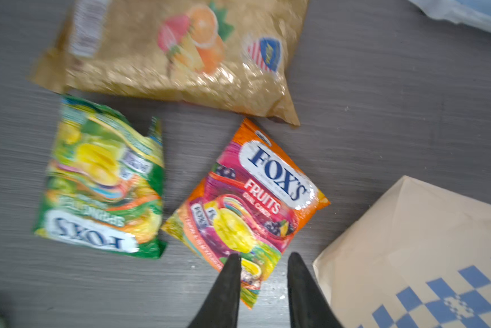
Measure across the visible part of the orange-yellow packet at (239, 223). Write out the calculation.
Actual size: about 13.9 cm
Edges: (209, 263), (290, 159)
Size in pixels = sqrt((290 - 209)^2 + (263 - 159)^2) = 132 px
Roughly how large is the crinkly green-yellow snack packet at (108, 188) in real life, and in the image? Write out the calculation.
Actual size: about 13.1 cm
Edges: (97, 248), (123, 116)
Size in pixels = sqrt((123 - 97)^2 + (248 - 116)^2) = 135 px
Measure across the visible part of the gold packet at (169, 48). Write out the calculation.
Actual size: about 22.7 cm
Edges: (56, 40), (291, 58)
Size in pixels = sqrt((291 - 56)^2 + (58 - 40)^2) = 236 px
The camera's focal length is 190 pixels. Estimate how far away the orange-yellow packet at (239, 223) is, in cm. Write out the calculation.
Depth = focal length * actual size / size in pixels = 190 * 13.9 / 132 = 20.0 cm
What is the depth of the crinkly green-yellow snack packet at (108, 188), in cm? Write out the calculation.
Depth = focal length * actual size / size in pixels = 190 * 13.1 / 135 = 18.4 cm
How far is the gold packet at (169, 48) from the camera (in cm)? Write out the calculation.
Depth = focal length * actual size / size in pixels = 190 * 22.7 / 236 = 18.3 cm
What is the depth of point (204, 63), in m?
0.171
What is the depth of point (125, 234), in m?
0.192
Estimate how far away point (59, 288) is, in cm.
21.7
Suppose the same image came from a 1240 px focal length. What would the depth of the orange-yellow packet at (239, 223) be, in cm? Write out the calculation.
Depth = focal length * actual size / size in pixels = 1240 * 13.9 / 132 = 130.6 cm
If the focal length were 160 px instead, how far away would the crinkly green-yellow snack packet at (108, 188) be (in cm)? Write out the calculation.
Depth = focal length * actual size / size in pixels = 160 * 13.1 / 135 = 15.5 cm
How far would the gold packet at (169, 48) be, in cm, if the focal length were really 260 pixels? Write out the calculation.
Depth = focal length * actual size / size in pixels = 260 * 22.7 / 236 = 25.0 cm
